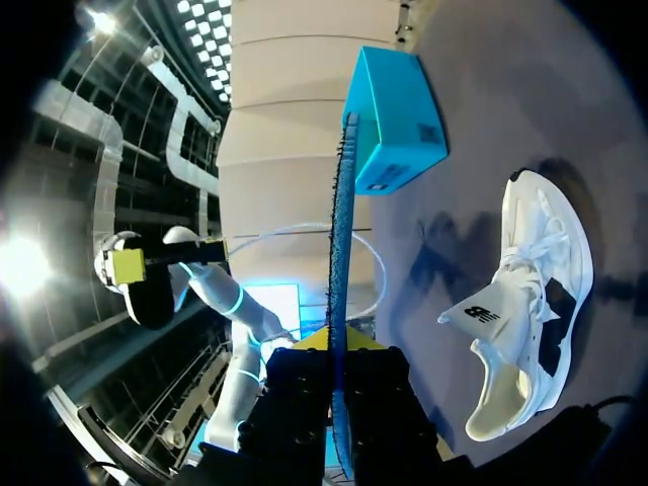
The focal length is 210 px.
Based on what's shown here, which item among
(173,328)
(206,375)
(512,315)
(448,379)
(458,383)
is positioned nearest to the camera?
(512,315)

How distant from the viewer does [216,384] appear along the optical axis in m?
4.29

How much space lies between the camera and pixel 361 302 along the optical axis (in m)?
2.07

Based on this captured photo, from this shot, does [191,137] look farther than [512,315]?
Yes

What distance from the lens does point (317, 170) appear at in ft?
5.70

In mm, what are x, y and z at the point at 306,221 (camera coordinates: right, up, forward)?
(-286, 248, 1866)

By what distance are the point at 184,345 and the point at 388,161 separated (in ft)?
17.81

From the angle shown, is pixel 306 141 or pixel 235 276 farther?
pixel 235 276

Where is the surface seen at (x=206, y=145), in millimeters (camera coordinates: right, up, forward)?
(-3503, 2747, 4354)

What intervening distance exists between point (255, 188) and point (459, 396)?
6.275 ft

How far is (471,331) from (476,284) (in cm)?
24.5

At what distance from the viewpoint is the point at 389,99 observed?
32.1 cm

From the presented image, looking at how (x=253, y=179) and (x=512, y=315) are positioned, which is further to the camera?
(x=253, y=179)

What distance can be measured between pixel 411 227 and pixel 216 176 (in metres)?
6.01

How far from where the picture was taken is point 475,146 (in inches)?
10.39

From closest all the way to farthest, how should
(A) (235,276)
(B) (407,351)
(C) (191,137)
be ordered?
(B) (407,351) → (A) (235,276) → (C) (191,137)

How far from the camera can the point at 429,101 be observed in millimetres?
334

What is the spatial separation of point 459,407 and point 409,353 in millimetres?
274

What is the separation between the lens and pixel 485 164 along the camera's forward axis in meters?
0.25

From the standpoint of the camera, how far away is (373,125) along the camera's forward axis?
2.273 ft

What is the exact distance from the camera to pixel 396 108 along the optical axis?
32.3 centimetres

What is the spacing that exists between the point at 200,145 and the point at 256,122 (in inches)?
154.34

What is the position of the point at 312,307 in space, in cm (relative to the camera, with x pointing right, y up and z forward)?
(-25.3, -56.1, 199.6)
